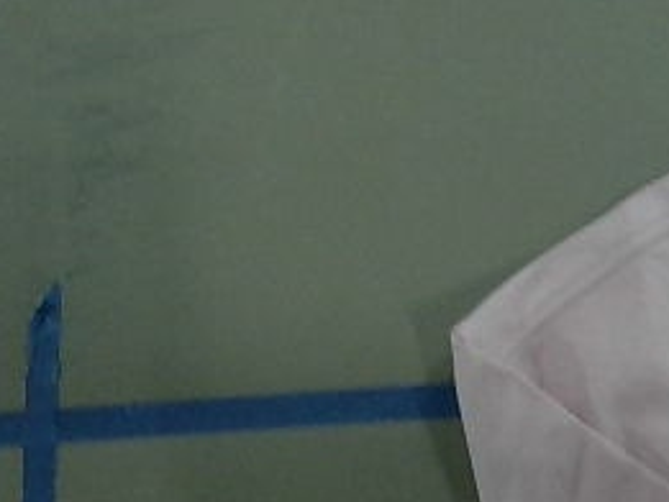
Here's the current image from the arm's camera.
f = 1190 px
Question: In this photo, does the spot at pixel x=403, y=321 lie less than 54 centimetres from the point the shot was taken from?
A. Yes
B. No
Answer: A

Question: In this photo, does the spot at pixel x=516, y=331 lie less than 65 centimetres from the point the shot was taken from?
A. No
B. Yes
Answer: B

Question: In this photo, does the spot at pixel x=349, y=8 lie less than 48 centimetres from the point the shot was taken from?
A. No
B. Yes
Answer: B

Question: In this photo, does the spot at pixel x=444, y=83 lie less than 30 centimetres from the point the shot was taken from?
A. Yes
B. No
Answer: B

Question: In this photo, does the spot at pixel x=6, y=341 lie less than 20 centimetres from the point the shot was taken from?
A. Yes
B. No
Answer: B

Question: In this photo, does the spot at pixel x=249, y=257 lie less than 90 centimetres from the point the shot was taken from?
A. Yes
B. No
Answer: A

